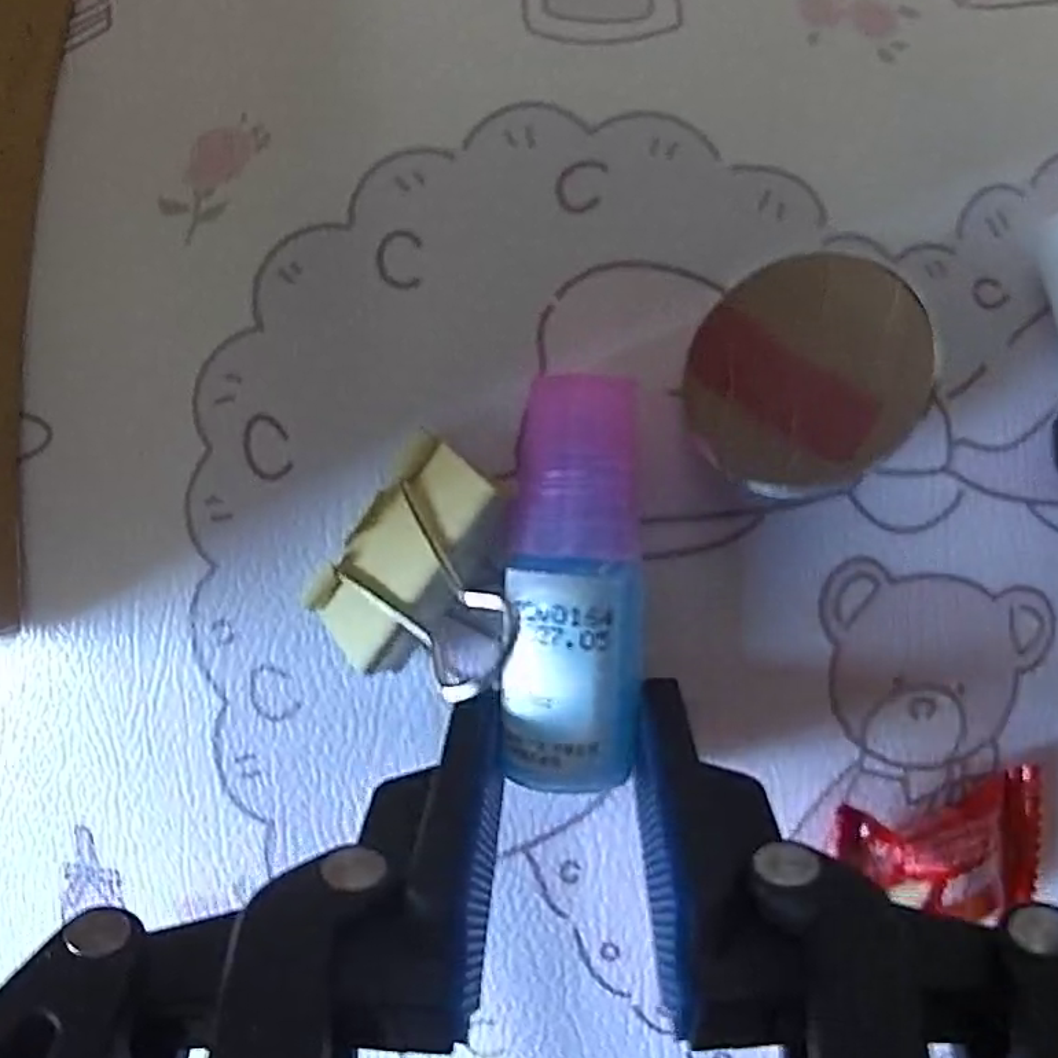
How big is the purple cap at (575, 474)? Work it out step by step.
True size ≈ 2.6 cm
Endpoints: (575, 375), (575, 558)
Size in pixels = 558 − 375 = 183 px
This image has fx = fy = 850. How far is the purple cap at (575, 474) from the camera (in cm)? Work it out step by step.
Depth = focal length × true size ÷ size in pixels = 850 × 2.6 ÷ 183 = 12.1 cm
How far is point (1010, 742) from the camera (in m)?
0.127
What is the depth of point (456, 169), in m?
0.126
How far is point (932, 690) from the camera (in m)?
0.127
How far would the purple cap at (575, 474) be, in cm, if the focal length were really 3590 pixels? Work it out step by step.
Depth = focal length × true size ÷ size in pixels = 3590 × 2.6 ÷ 183 = 51.0 cm
